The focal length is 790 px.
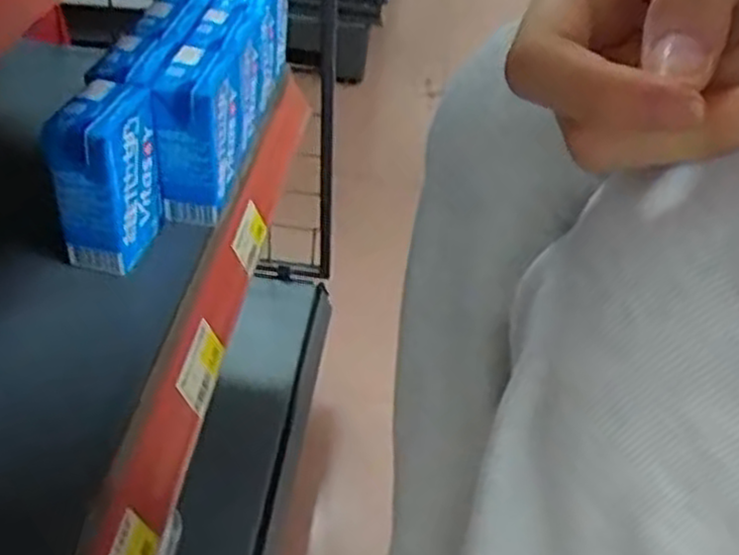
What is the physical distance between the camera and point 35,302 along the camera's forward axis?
50.7 cm

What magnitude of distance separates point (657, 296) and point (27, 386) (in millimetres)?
440

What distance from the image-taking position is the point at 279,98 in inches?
27.68

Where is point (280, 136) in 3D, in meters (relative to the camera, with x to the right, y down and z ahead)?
(-0.080, -0.125, 0.707)

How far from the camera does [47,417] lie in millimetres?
532

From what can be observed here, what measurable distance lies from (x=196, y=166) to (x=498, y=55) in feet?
0.94

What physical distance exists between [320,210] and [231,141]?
300mm

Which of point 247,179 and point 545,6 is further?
point 247,179

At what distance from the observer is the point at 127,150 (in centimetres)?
49.5

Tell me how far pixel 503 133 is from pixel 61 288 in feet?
1.12

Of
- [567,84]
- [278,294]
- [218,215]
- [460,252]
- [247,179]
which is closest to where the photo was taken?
[567,84]

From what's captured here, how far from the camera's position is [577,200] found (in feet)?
0.90

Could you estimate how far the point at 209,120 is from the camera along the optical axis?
0.53 metres

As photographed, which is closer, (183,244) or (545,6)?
(545,6)

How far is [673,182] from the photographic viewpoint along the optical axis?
209 mm

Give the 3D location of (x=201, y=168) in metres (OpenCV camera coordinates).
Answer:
(-0.115, -0.075, 0.542)

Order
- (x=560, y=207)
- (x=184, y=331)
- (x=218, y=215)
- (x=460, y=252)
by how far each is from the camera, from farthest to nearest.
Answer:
(x=218, y=215), (x=184, y=331), (x=460, y=252), (x=560, y=207)

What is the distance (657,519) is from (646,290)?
6.6cm

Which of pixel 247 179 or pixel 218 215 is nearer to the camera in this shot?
pixel 218 215

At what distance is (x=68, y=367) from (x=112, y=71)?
20.0cm

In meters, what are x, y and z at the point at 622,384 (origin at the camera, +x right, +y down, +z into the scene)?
(0.066, 0.028, 0.209)

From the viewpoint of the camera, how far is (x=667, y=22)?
19.0cm

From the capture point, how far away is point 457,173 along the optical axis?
0.32 m
